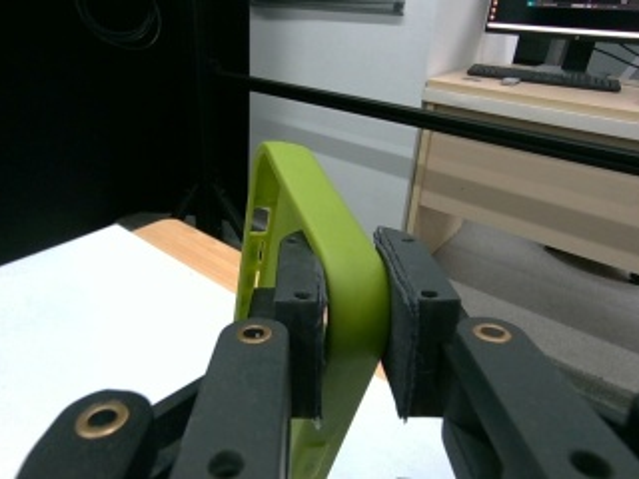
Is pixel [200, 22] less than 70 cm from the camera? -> no
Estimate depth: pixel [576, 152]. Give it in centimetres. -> About 88.5 cm from the camera.
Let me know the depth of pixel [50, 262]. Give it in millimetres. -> The camera is 569 mm from pixel [50, 262].
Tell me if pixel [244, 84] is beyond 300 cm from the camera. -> no
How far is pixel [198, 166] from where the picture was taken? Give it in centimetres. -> It's roughly 159.3 cm from the lens.
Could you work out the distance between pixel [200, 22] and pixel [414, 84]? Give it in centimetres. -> They're about 70.1 cm apart.
